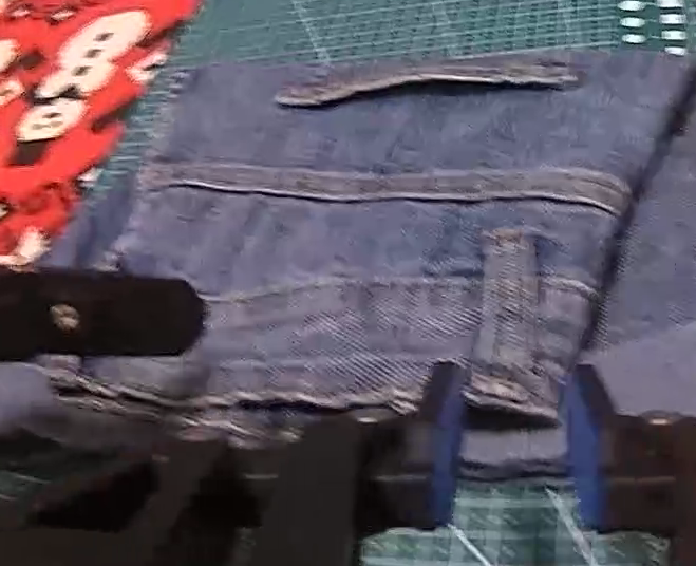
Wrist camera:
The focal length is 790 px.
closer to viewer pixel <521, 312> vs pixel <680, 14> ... Pixel <521, 312>.
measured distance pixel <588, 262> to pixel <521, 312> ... 0.029 meters.
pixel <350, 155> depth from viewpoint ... 0.285 meters.
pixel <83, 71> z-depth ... 0.471 meters.
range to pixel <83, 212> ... 0.340 meters.
